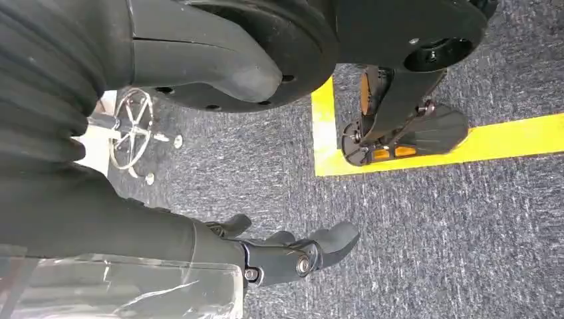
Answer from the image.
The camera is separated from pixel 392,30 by 18.3 centimeters.
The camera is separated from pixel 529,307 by 43.7 centimeters.
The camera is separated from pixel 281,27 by 11.3 centimeters.
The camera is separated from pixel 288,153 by 73.7 centimeters.
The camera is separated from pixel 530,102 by 46.2 centimeters.
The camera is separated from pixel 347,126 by 64.1 centimeters.
